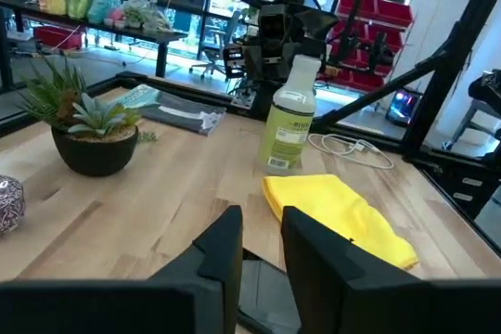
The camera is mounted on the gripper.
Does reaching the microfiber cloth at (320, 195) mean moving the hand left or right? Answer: right
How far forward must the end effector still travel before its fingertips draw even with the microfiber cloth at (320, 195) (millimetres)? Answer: 321 millimetres
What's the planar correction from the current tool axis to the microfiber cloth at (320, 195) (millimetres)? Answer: right 115 millimetres, down 137 millimetres
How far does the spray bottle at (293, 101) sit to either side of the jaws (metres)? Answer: right 0.082 metres
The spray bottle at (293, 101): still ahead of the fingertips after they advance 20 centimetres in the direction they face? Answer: yep
